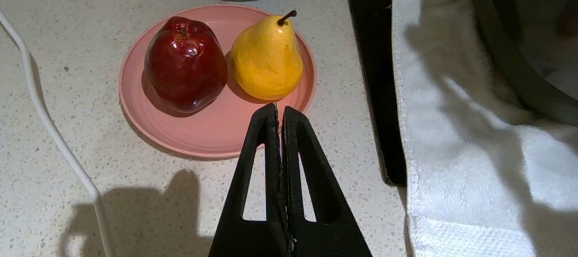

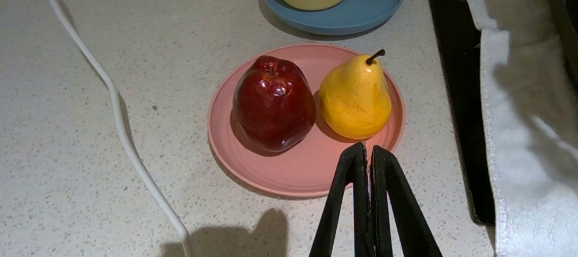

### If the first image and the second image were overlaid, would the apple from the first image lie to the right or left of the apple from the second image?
left

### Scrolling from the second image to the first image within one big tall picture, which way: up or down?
down

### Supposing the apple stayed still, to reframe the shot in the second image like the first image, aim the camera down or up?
down

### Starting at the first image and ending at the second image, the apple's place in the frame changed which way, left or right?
right

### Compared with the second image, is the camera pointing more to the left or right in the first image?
right

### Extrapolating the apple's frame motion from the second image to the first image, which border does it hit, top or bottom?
top

